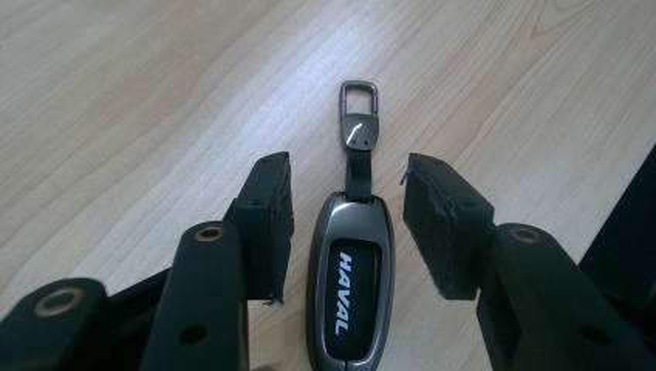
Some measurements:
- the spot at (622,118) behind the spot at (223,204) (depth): 33 millimetres
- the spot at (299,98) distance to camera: 190 millimetres
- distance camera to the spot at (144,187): 172 millimetres
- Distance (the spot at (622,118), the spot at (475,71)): 97 millimetres
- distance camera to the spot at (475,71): 204 millimetres
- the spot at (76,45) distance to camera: 183 millimetres
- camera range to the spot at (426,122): 195 millimetres
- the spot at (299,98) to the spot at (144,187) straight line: 95 millimetres
